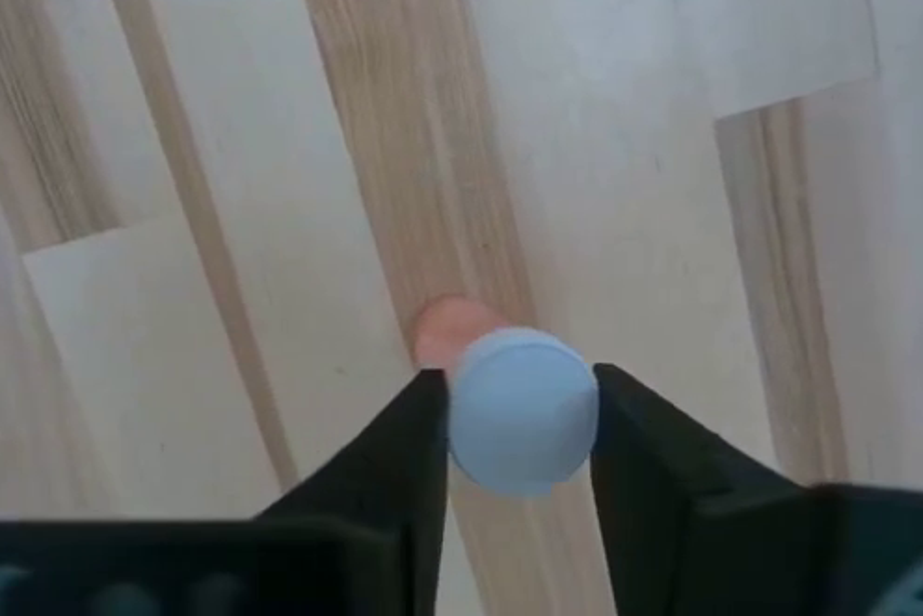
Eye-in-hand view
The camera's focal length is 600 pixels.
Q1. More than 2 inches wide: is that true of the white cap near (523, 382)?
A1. No.

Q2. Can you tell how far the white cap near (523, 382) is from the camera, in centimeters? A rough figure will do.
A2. 9 centimeters.

